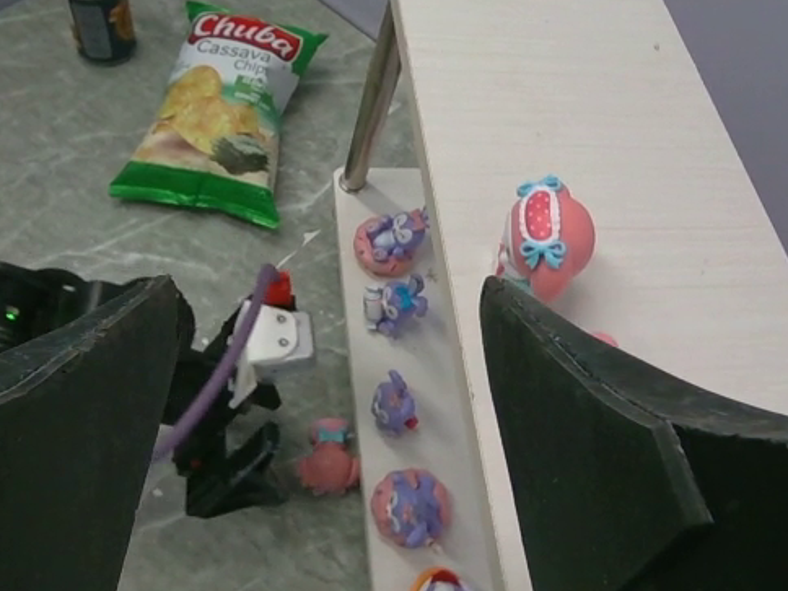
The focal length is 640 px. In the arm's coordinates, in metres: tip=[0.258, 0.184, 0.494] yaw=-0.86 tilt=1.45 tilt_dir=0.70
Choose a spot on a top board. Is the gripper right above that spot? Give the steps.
Top board: at (583, 87)
Where the gripper would land: (294, 437)
Gap right in the image: about 0.168 m
Gap up in the image: about 0.218 m
Image right, in the arm's axes = (cos(yaw), sin(yaw)) = (cos(-0.86), sin(-0.86)) = (0.652, -0.758)
Image up, in the arm's axes = (-sin(yaw), cos(yaw)) = (0.758, 0.652)
Move = gap right * image right + gap up * image up = 0.168 * (0.652, -0.758) + 0.218 * (0.758, 0.652) = (0.275, 0.015) m
New position = tip + move = (0.258, 0.184) + (0.275, 0.015) = (0.533, 0.199) m
Length of the move = sqrt(0.275^2 + 0.015^2) = 0.275 m
Lined up (within 0.02 m)? 0.275 >= 0.02, so no
